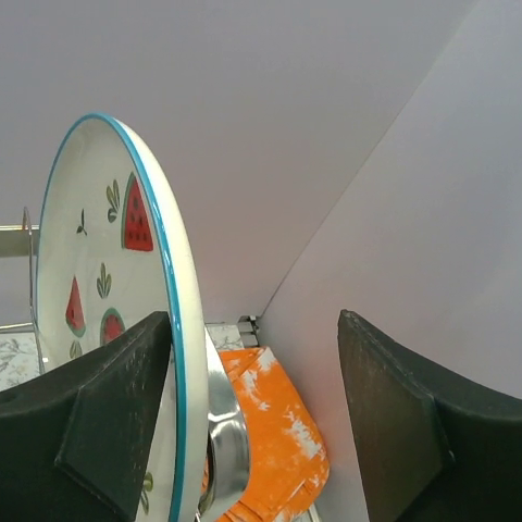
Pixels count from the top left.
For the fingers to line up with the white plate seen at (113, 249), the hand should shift 6.7 cm left.
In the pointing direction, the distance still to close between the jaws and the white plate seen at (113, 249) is 5.4 cm.
